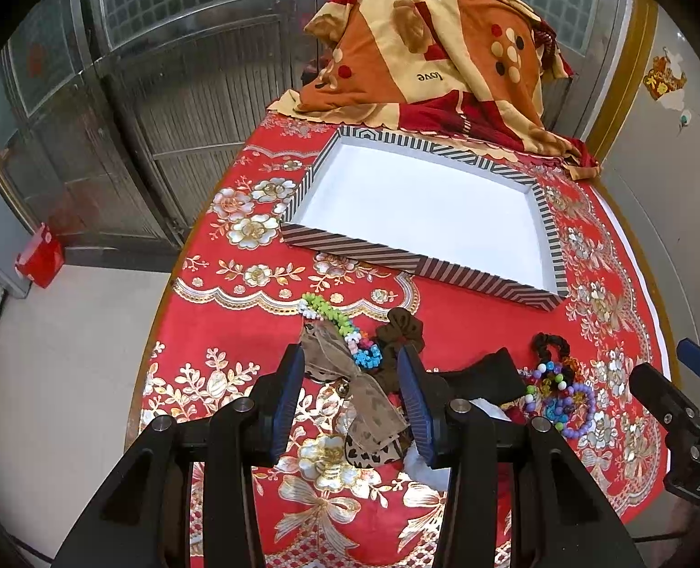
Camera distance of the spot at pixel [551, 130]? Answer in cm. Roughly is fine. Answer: approximately 63 centimetres
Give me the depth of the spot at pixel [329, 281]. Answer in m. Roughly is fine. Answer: approximately 0.29 metres
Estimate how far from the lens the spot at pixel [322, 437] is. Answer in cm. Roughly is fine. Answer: approximately 21 centimetres
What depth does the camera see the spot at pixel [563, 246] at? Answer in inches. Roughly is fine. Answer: approximately 13 inches
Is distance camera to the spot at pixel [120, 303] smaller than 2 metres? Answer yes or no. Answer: yes
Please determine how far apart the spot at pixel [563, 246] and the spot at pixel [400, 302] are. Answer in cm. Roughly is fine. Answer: approximately 29 centimetres
